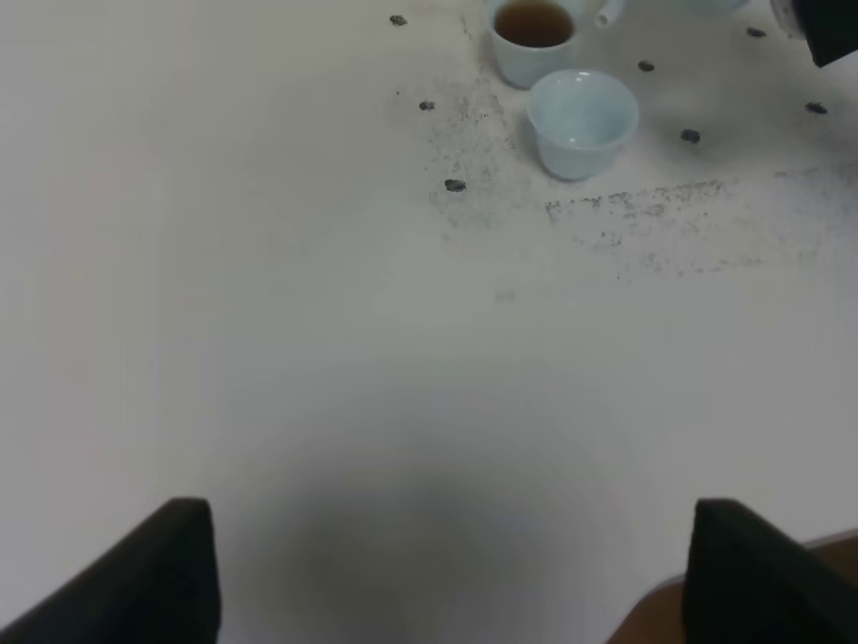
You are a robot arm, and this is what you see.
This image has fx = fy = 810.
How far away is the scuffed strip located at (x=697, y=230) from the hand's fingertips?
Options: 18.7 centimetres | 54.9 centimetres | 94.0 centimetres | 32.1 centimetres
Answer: 32.1 centimetres
